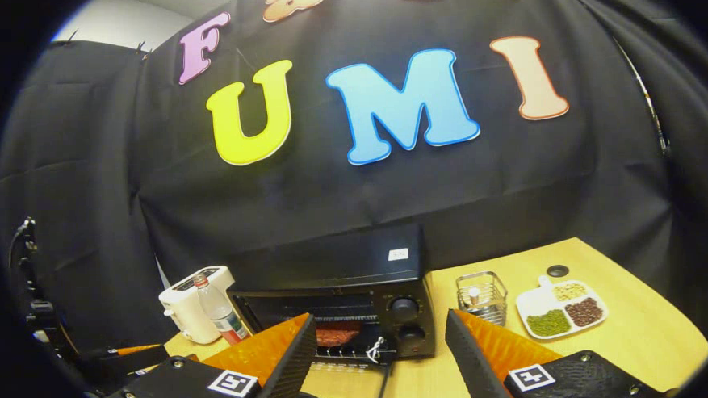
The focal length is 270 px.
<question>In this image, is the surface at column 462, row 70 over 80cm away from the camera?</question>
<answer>Nope.</answer>
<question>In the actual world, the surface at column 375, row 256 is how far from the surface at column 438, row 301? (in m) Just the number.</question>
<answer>0.219</answer>
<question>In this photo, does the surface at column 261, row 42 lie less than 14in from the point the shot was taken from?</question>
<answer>Nope.</answer>
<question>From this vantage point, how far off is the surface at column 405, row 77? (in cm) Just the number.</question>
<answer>58.1</answer>
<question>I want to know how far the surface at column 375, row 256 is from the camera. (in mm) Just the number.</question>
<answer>398</answer>
